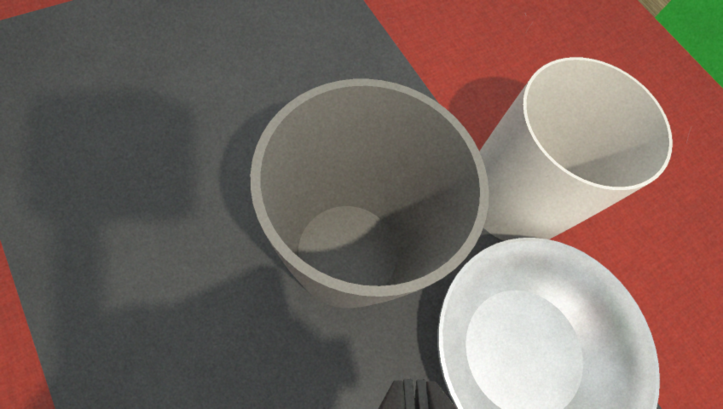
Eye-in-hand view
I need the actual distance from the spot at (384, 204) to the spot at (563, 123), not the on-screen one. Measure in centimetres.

13.1

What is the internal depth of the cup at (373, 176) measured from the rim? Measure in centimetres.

10.7

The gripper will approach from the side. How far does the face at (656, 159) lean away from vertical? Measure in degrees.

0

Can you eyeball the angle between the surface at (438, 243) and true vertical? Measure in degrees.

7

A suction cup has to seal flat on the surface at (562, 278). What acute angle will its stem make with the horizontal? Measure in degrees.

46

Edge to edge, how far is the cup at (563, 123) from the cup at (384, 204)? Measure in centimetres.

4.2

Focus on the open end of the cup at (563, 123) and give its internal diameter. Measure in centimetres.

7.7

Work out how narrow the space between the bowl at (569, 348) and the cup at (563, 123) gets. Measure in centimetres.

0.5

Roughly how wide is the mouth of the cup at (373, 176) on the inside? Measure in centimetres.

8.9

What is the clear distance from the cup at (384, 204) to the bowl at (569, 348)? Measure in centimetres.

2.2

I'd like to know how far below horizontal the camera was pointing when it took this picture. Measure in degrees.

66

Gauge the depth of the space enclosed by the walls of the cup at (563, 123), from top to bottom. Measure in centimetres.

9.2

